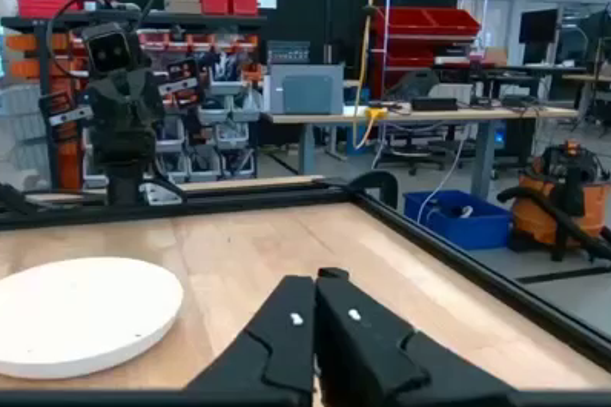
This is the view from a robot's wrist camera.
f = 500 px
Q1. What lateral offset do the fingertips have to make up to be aligned with the white plate at pixel (71, 315)?
[A] left by 191 mm [B] right by 191 mm
A1. [A] left by 191 mm

Q2. What is the depth value of the white plate at pixel (71, 315)?
[A] 461 mm [B] 698 mm
A2. [A] 461 mm

